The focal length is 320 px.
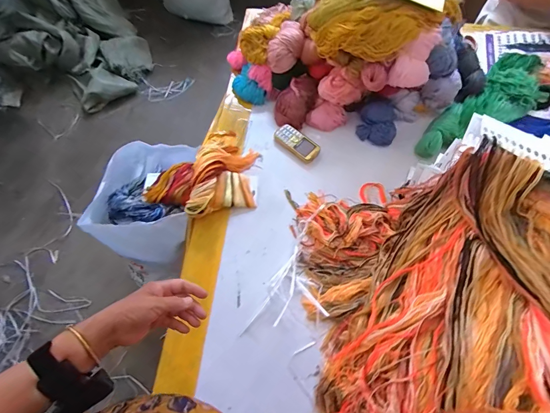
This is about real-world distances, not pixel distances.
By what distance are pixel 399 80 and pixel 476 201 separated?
36.5cm

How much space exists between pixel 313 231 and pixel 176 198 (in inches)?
12.62

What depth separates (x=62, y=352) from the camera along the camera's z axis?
0.374 metres

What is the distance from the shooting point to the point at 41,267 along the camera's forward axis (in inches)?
54.91

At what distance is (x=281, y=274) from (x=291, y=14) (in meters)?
0.706

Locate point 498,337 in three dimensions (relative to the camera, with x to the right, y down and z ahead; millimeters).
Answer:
(300, 175, 427)

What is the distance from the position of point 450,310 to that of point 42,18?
7.586 feet

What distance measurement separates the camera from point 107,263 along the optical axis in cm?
135.9

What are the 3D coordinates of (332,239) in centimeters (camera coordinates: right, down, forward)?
(12.9, 7.3, 71.6)

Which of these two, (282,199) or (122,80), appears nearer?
(282,199)

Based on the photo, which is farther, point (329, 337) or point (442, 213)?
point (329, 337)

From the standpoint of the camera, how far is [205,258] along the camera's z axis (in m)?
0.719

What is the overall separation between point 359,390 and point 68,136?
6.075 ft

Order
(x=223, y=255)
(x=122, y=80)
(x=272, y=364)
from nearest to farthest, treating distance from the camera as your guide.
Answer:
(x=272, y=364), (x=223, y=255), (x=122, y=80)

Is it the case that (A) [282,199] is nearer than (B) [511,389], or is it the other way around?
(B) [511,389]

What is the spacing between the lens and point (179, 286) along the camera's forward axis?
1.557ft

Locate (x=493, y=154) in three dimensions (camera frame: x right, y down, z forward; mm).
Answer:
(314, -74, 458)

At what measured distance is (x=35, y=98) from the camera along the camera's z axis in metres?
1.528

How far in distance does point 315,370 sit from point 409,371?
0.695 ft

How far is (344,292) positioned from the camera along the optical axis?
2.193ft

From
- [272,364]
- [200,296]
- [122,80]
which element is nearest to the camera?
[200,296]

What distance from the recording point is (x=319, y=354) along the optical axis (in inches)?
24.90

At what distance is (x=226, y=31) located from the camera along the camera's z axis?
6.720 ft
